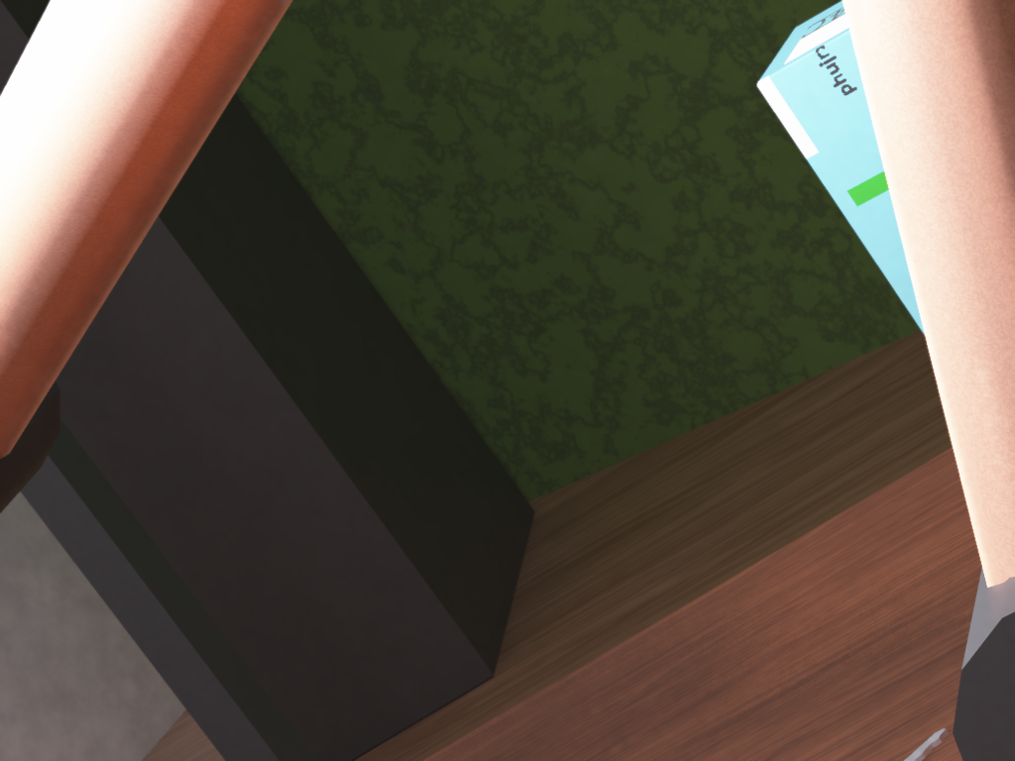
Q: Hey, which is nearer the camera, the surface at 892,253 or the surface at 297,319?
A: the surface at 892,253
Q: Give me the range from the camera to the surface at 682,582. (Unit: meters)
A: 3.70 meters
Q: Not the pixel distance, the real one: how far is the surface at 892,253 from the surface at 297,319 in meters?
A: 2.85 meters
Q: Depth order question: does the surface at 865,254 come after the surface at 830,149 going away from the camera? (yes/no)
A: yes
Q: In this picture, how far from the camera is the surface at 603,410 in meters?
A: 4.31 meters
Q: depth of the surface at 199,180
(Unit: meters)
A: 3.88 meters
